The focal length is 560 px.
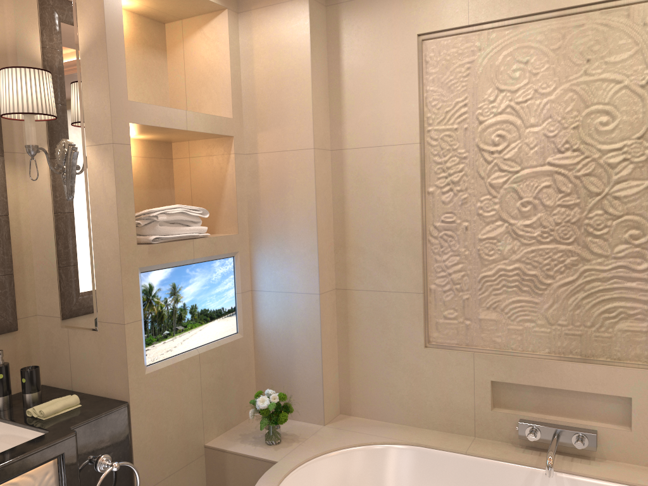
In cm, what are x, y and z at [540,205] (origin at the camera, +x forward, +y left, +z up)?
(218, -84, 14)

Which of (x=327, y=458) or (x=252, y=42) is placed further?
(x=252, y=42)

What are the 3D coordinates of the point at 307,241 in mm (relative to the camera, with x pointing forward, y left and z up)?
(2491, 72, 7)

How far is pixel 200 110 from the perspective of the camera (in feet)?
8.60

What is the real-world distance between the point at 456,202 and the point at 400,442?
1.03 m

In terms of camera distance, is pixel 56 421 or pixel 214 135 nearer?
pixel 56 421

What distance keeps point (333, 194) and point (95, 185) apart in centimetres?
103

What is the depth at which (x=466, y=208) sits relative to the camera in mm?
2318

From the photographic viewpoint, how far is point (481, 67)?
224 centimetres

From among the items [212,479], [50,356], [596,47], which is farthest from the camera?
[212,479]

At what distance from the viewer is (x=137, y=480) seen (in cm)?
197

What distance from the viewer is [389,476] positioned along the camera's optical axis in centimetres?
231

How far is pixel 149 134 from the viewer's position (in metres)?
2.36

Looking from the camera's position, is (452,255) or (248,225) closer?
(452,255)

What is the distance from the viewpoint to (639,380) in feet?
6.70

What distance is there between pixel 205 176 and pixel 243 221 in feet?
0.92

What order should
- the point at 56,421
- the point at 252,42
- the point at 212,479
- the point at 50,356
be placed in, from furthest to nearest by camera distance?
1. the point at 252,42
2. the point at 212,479
3. the point at 50,356
4. the point at 56,421

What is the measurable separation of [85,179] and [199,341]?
2.65ft

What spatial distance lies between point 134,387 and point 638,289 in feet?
6.13

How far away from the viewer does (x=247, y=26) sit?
8.35ft

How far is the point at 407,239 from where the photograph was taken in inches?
95.5

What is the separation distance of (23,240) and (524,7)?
6.95ft

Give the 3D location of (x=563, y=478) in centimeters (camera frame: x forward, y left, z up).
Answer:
(205, -87, -86)
